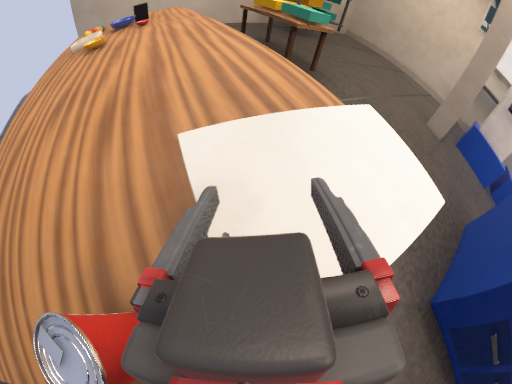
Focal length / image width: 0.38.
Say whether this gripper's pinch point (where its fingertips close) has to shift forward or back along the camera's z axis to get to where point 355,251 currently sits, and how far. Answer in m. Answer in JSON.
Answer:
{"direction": "back", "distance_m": 0.088}

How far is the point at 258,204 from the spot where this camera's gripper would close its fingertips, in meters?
0.06

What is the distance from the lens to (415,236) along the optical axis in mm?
232

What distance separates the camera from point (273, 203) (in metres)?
0.23

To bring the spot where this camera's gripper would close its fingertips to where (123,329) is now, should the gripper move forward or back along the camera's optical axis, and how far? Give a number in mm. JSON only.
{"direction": "back", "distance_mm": 77}

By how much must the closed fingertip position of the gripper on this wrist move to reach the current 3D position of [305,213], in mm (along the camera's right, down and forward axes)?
(53, 27, 62)

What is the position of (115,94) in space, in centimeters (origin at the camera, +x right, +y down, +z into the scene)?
(-31.9, -22.1, 32.6)

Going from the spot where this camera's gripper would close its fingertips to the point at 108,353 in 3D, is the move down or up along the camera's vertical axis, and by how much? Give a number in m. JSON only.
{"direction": "down", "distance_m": 0.090}

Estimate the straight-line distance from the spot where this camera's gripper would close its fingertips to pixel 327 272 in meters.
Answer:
0.12

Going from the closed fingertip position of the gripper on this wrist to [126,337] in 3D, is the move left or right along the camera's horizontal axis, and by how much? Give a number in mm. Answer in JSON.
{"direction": "left", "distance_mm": 95}

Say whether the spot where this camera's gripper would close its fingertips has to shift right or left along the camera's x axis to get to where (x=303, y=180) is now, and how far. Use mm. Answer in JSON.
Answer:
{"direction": "right", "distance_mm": 56}

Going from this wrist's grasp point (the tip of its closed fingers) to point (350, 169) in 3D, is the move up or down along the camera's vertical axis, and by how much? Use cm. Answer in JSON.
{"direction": "up", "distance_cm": 3.3}

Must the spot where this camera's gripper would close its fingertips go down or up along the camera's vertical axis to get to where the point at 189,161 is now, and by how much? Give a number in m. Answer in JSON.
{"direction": "up", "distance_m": 0.039}

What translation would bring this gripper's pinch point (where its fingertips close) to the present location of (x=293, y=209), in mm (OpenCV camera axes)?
(38, 22, 63)

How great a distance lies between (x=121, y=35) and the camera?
617mm

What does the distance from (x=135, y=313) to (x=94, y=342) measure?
96 millimetres

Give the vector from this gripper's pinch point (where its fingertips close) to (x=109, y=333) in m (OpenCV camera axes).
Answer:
(-0.097, 0.088, -0.095)

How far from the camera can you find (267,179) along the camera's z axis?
0.25 m

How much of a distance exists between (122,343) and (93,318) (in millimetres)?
25

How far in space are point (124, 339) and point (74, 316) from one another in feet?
0.12
